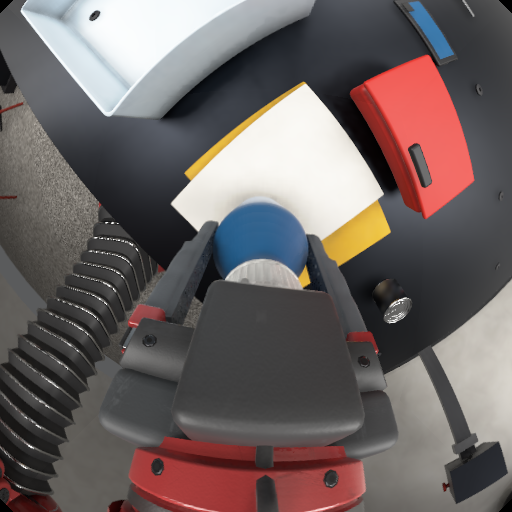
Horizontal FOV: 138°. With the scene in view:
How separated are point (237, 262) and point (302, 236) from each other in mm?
54

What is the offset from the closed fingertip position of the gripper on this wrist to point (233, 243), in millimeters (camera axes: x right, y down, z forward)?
(-17, 9, -54)

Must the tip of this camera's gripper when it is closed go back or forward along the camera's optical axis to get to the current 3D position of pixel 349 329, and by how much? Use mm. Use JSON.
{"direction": "back", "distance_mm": 87}

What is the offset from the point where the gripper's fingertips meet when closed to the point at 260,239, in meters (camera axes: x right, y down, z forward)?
(-0.002, 0.007, -0.061)

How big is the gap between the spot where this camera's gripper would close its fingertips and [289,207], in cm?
11.9

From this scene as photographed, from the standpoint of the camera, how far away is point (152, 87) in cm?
13.9

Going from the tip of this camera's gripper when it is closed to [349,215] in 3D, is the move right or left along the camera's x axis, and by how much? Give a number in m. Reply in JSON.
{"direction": "right", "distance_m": 0.124}

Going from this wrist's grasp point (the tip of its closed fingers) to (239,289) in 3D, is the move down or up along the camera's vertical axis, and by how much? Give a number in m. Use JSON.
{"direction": "down", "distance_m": 0.023}

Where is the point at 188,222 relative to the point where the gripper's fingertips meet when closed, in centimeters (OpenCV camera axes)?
(-10.4, -3.4, 13.4)

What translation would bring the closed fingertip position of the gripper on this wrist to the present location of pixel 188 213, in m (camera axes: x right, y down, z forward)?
(-0.098, -0.044, 0.113)

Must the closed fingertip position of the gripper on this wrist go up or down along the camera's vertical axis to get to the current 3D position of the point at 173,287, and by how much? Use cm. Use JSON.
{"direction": "down", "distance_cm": 3.0}

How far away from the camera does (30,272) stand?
1.505 m

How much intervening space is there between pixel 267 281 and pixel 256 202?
0.091 meters

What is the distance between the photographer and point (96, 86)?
0.126 m

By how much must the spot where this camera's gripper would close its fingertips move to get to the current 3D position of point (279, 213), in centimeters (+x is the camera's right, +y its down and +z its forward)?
(1.0, -1.1, -3.6)

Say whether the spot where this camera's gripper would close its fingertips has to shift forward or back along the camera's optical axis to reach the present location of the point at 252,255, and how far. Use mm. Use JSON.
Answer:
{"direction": "back", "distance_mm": 70}

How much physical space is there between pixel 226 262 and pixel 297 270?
0.039m

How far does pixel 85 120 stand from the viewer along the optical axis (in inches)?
8.22

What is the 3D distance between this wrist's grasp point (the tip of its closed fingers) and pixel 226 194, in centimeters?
12.5

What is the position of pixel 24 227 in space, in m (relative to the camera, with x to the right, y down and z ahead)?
(-2.340, -0.288, 1.207)
